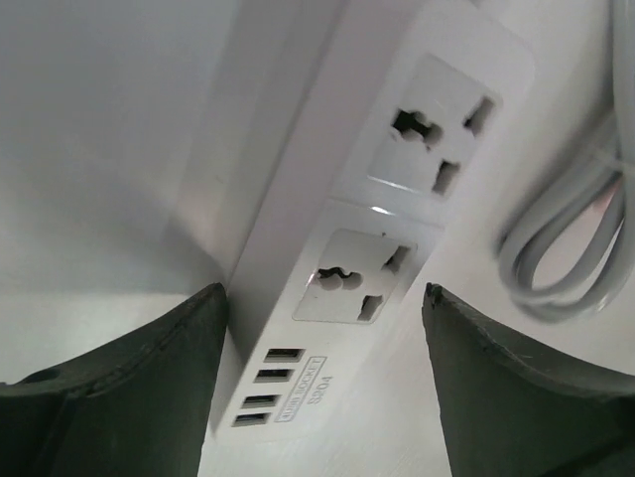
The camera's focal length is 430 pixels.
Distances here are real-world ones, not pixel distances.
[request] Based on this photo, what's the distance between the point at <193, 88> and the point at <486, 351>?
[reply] About 3.8 inches
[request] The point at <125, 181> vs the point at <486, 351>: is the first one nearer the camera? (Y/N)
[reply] N
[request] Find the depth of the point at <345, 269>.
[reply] About 5.2 inches
